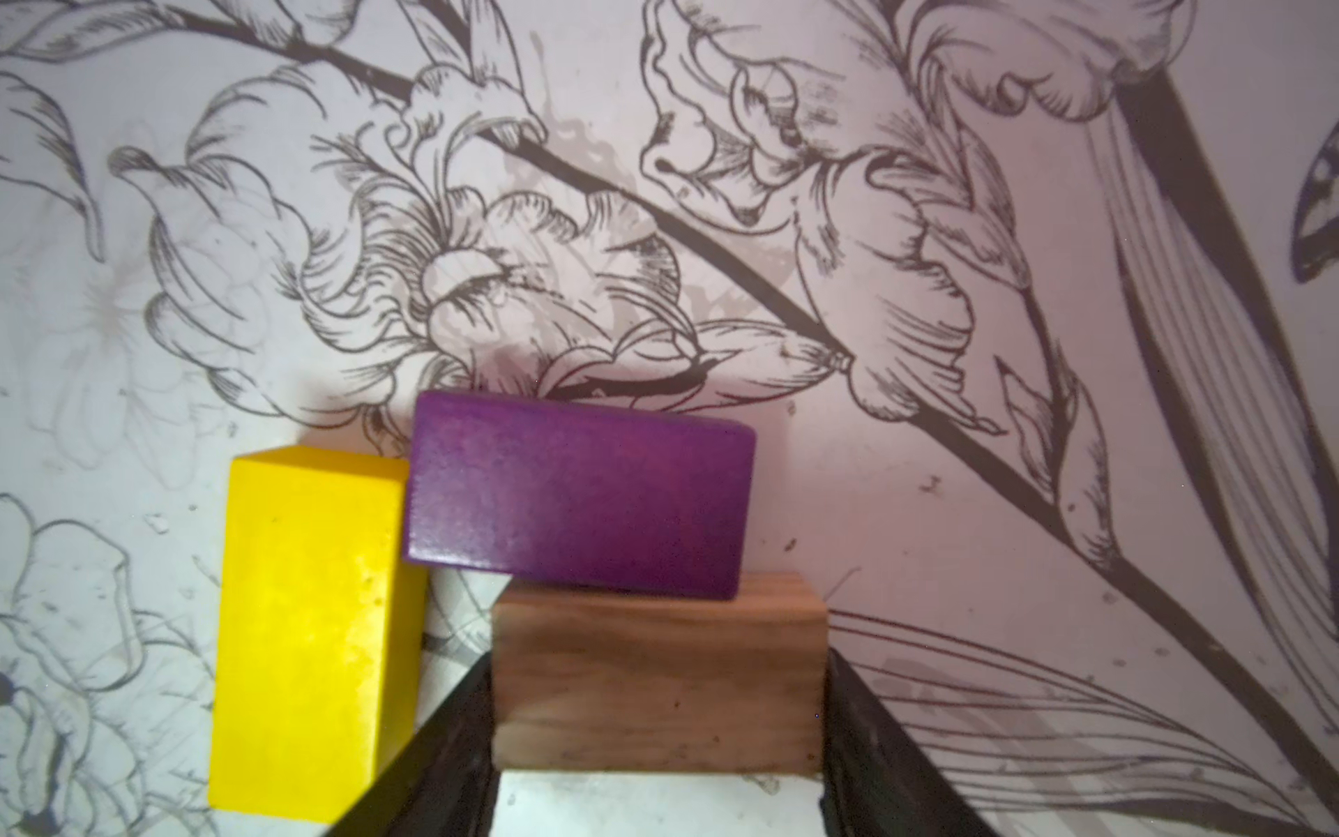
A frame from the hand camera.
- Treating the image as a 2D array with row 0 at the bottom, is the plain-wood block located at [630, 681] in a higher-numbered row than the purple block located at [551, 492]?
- no
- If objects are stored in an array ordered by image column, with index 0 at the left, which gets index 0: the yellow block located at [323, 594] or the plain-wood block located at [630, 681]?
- the yellow block
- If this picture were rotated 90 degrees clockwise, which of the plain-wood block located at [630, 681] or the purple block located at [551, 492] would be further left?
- the plain-wood block
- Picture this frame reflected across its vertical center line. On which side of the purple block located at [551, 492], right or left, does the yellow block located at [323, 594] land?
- right
